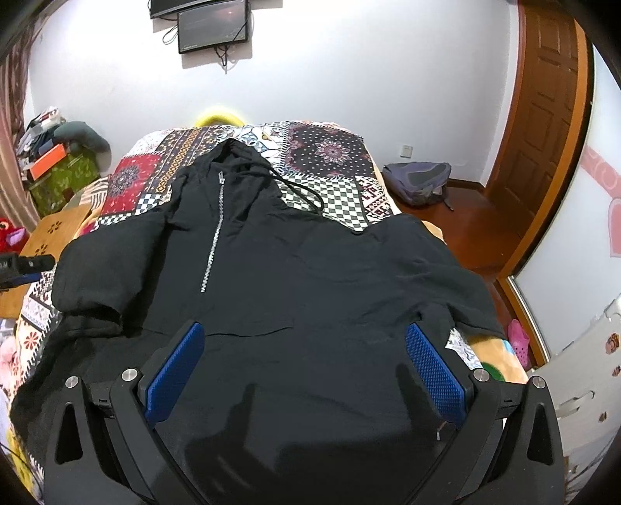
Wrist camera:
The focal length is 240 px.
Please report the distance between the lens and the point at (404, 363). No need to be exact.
The point at (404, 363) sits about 15 centimetres away.
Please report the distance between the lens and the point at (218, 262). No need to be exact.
The point at (218, 262) sits about 32 centimetres away.
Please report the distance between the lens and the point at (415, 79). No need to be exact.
The point at (415, 79) sits about 108 centimetres away.
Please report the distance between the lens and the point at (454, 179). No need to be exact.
The point at (454, 179) sits about 163 centimetres away.
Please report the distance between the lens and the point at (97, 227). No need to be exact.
The point at (97, 227) sits about 44 centimetres away.
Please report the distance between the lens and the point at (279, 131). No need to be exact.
The point at (279, 131) sits about 63 centimetres away.
